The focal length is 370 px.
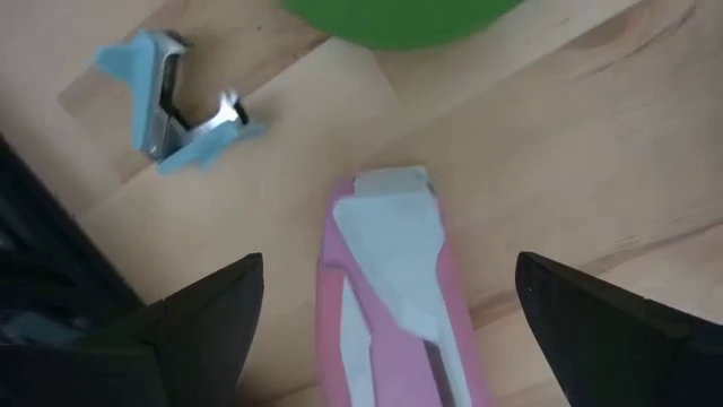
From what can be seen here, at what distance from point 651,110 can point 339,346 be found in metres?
0.146

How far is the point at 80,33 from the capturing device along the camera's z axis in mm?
145

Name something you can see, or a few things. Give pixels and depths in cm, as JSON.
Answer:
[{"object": "blue stapler remover", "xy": [167, 105], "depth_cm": 13.8}, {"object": "pink stapler", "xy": [390, 284], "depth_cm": 12.9}]

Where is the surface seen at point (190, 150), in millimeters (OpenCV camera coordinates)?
(-64, -21, 138)

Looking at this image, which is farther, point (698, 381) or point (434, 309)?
point (434, 309)

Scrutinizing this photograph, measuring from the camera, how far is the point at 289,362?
0.192 metres

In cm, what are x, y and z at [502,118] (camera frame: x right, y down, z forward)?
(5.5, -3.4, 13.9)

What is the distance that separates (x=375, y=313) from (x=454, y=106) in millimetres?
83

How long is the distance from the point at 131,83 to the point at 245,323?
0.314 ft

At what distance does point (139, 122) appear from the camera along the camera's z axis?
5.48 inches

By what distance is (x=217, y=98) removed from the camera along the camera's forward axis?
0.148 meters

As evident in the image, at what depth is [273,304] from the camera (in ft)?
0.597

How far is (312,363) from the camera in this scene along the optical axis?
192 millimetres

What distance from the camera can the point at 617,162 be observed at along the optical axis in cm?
13.9

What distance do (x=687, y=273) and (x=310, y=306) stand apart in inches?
6.48

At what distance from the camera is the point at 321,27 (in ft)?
0.375

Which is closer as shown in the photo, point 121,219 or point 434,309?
point 434,309

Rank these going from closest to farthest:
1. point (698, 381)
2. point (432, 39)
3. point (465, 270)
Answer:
point (698, 381), point (432, 39), point (465, 270)
